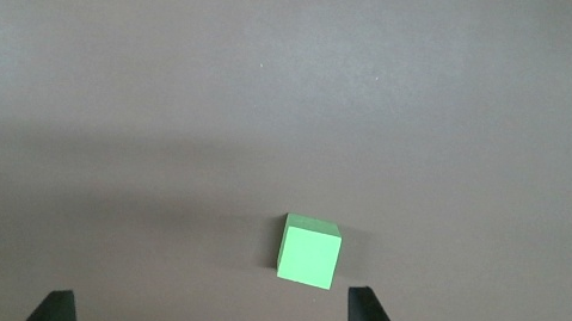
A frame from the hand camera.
Operator: For the next grasp on the green cube, shift left or shift right?
Robot: Right
Operator: Suppose you drive the end effector forward by 200 millimetres. Would you still come up short of the green cube? Return a boolean.
Robot: True
